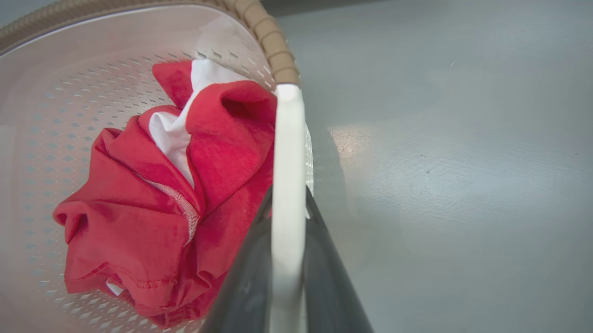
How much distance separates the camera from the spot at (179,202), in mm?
163
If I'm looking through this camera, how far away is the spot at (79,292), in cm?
19
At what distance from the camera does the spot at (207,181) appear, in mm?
172
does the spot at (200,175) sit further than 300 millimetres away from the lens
No
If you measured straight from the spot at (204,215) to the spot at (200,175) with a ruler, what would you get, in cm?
3
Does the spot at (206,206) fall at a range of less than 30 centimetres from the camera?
Yes
